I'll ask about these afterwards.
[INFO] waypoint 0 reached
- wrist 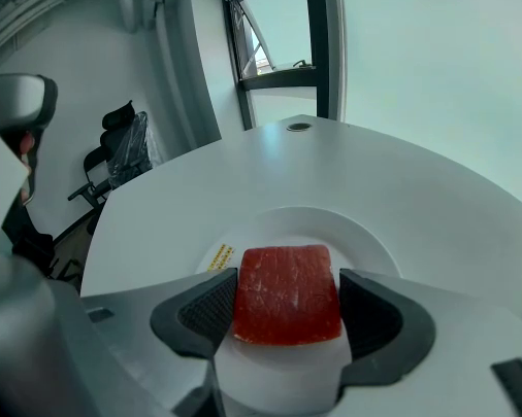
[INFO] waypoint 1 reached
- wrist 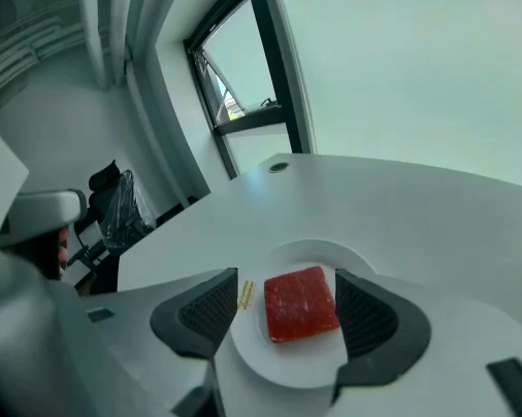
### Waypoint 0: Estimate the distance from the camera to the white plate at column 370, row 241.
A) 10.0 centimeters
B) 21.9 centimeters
A

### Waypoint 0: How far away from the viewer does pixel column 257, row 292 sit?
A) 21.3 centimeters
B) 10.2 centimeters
B

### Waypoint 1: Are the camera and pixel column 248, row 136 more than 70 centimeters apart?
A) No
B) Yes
B

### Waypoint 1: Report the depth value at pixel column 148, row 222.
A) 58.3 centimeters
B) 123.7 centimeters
B

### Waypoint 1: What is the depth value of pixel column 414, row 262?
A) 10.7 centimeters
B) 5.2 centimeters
A

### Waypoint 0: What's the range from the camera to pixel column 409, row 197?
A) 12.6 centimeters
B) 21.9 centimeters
A

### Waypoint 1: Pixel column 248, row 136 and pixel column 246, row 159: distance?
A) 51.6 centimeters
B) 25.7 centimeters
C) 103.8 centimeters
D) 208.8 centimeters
B

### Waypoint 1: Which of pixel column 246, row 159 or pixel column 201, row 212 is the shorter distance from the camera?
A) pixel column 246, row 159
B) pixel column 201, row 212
B

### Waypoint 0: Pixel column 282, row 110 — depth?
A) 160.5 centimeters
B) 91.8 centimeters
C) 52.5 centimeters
B

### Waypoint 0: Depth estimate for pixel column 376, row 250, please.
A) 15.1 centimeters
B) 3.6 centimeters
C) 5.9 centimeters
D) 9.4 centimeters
D

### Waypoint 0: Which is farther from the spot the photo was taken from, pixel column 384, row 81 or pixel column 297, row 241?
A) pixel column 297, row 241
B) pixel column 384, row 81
B

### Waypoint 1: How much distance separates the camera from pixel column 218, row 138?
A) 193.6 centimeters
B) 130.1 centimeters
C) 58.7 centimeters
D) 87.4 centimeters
B

